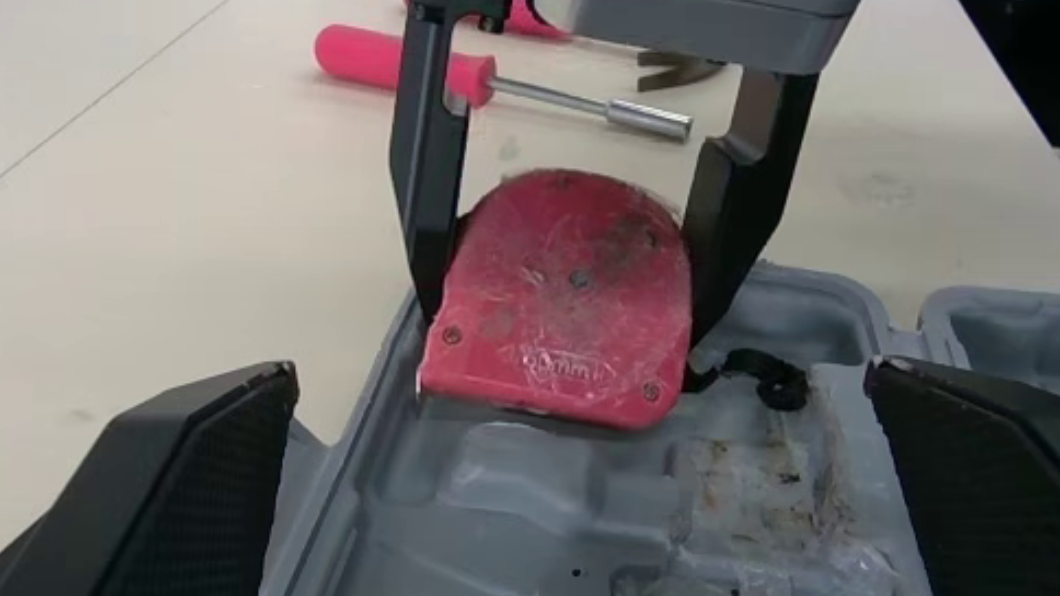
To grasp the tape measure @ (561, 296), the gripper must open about 5.5 cm.
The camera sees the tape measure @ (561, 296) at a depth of 19.1 cm.
